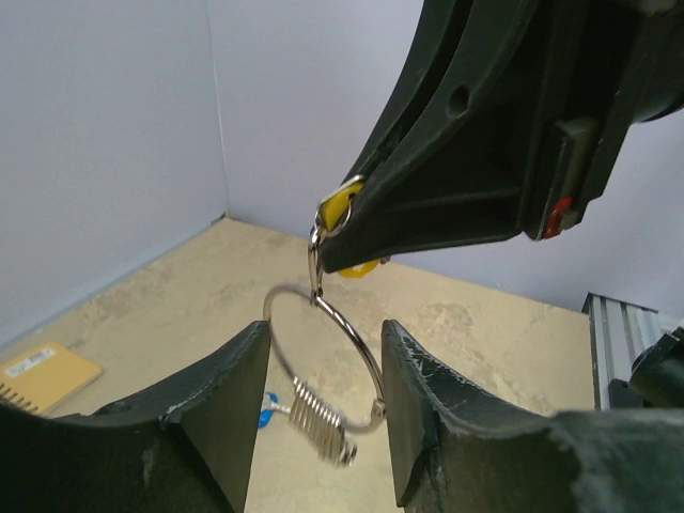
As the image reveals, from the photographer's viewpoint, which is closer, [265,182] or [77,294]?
[77,294]

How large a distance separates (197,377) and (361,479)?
1.217ft

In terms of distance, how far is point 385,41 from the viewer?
0.63 metres

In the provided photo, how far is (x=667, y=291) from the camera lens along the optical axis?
0.62 meters

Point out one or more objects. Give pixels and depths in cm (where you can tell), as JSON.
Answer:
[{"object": "yellow tag", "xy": [340, 205], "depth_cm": 15.5}, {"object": "keyring", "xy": [363, 353]}, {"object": "blue tag", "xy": [267, 412]}]

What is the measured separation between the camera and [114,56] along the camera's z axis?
607 mm

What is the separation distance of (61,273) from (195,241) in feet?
0.76

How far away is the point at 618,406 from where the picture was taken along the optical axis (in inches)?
18.98

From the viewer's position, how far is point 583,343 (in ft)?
1.93

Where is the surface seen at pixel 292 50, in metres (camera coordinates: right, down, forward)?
(-0.094, -0.357, 0.704)

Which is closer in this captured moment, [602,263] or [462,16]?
[462,16]

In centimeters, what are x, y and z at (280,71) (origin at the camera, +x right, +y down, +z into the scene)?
(-11.8, -33.3, 73.0)

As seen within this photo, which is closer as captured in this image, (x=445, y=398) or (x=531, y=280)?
(x=445, y=398)

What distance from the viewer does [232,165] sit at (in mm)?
874

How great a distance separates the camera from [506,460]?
4.6 centimetres

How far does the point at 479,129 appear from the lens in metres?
0.14

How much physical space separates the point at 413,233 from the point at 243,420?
9.7 cm

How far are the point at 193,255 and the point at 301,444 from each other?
17.18 inches
